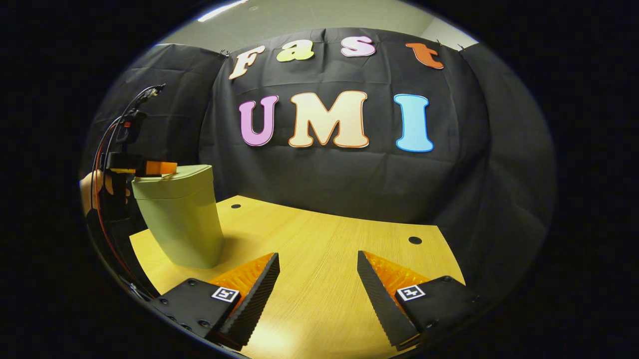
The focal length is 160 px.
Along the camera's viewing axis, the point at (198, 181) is 29.2 centimeters out.
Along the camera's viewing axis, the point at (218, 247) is 38.3 centimeters out.
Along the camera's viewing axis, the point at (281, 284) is 30.8 centimeters out.
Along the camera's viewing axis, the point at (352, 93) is 56.9 centimeters out.
